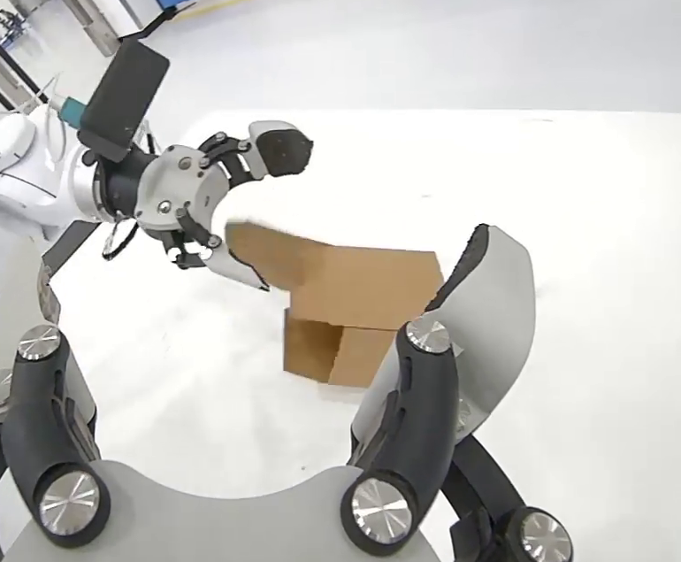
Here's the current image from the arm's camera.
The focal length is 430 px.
The estimated depth of point 615,76 from the camera is 140cm.
The vector from point 68,173 to point 221,206 has a length of 35cm.
Between point 482,182 and point 202,269, the lens is nearest to point 482,182.
